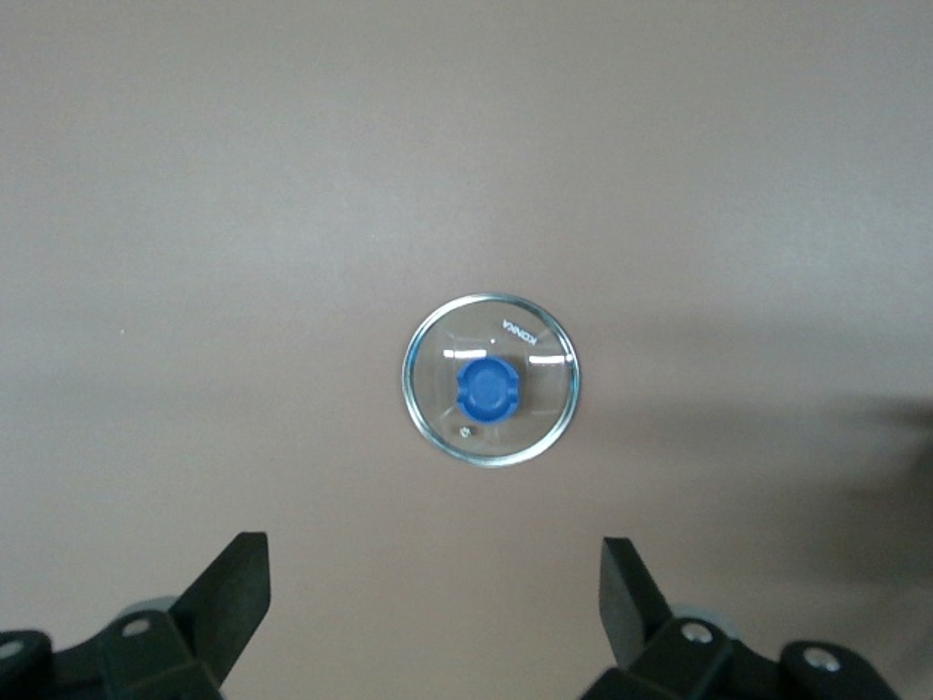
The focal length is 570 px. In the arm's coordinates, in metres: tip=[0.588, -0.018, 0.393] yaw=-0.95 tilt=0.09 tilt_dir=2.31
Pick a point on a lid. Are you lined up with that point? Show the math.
Lid: pixel (492, 379)
Spot straight below the gripper: (496, 387)
Offset right in the image ≈ -0.003 m
Offset up in the image ≈ 0.007 m
Image right, in the arm's axes = (cos(yaw), sin(yaw)) = (cos(-0.95), sin(-0.95)) = (0.582, -0.813)
Image up, in the arm's axes = (-sin(yaw), cos(yaw)) = (0.813, 0.582)
Move = offset right · image right + offset up · image up = -0.003 · (0.582, -0.813) + 0.007 · (0.813, 0.582) = (0.004, 0.007) m
New position = tip + move = (0.588, -0.018) + (0.004, 0.007) = (0.592, -0.011) m
Length of the move = √(0.004² + 0.007²) = 0.008 m
Lined up (within 0.02 m)? 0.008 < 0.02, so yes
